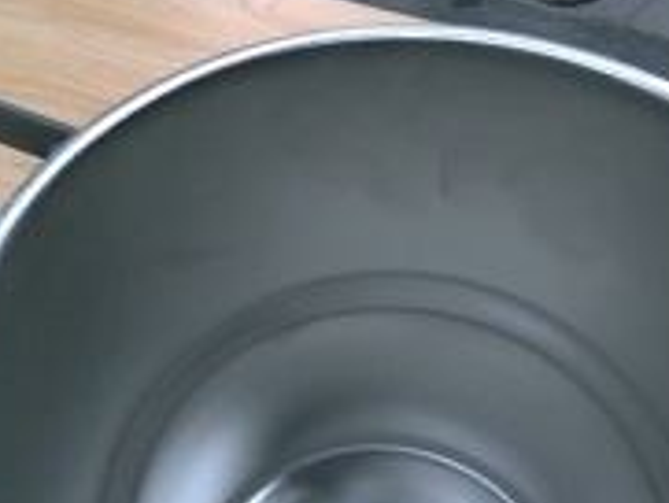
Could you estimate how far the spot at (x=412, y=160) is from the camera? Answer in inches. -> Its depth is about 3.3in.
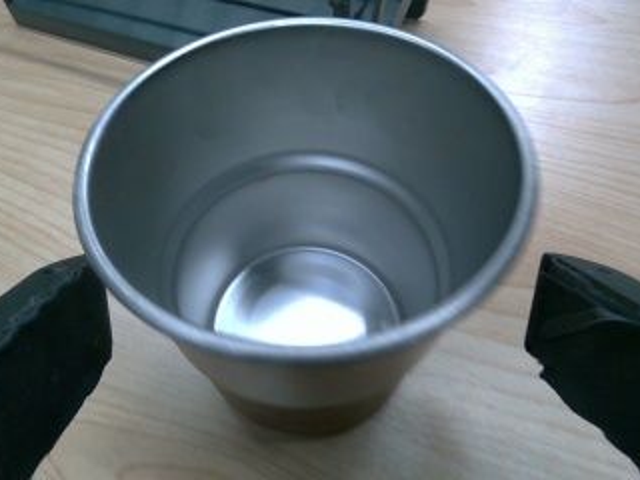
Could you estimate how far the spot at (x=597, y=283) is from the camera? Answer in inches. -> Its depth is about 3.0in.
